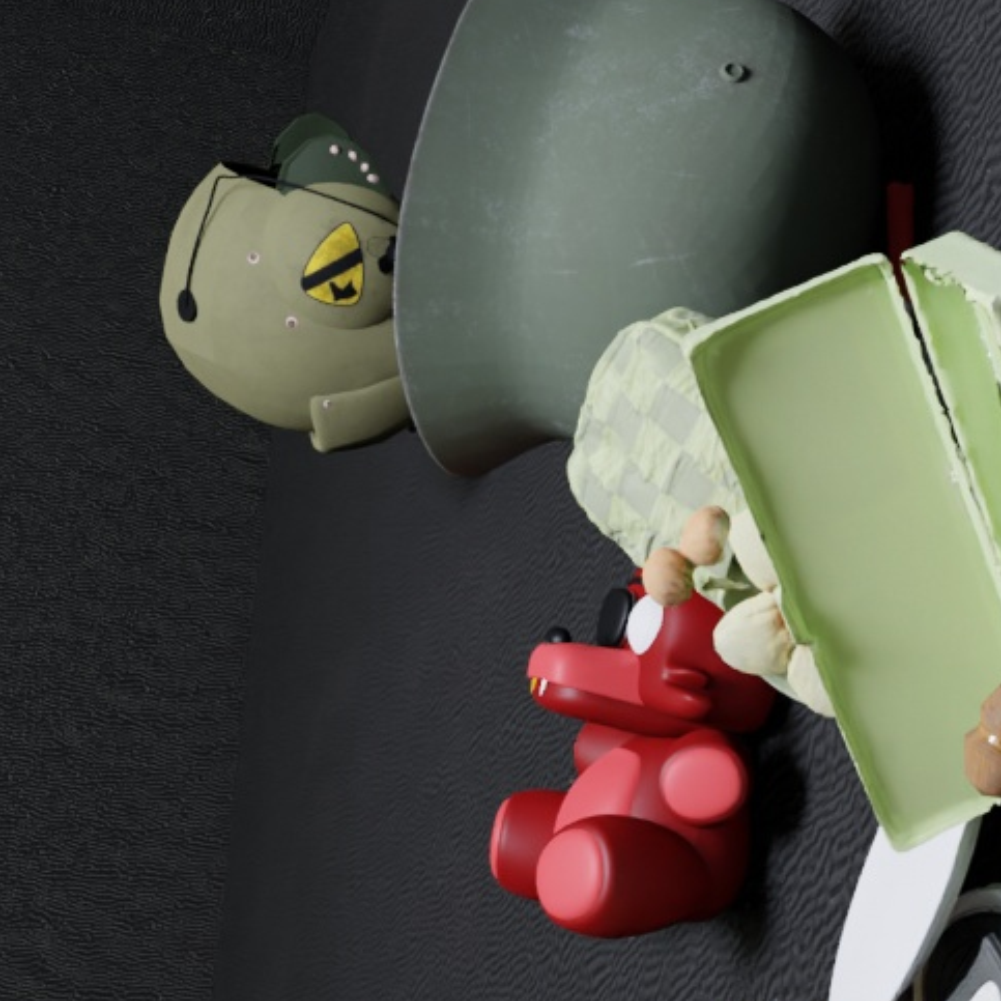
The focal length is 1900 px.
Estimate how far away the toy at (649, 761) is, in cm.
87.7
